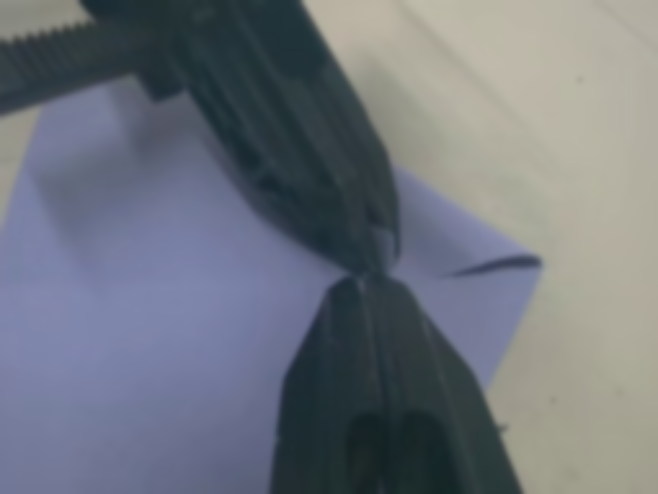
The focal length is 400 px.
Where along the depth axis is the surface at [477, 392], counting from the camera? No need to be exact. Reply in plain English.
Close to 0.06 meters.

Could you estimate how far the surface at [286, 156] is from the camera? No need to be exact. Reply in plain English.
Its depth is about 0.09 meters.

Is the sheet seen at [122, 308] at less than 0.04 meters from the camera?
nope

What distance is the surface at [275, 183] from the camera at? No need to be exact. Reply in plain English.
Close to 0.09 meters.

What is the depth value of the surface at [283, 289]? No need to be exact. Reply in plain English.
Roughly 0.10 meters from the viewpoint.

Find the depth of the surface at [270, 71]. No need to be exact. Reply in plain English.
Close to 0.09 meters.

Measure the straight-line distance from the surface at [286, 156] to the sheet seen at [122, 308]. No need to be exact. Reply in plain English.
Approximately 0.06 meters.

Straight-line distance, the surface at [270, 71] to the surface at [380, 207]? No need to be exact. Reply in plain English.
0.04 meters or so.

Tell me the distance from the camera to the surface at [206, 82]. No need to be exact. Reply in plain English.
It's roughly 0.09 meters from the lens.

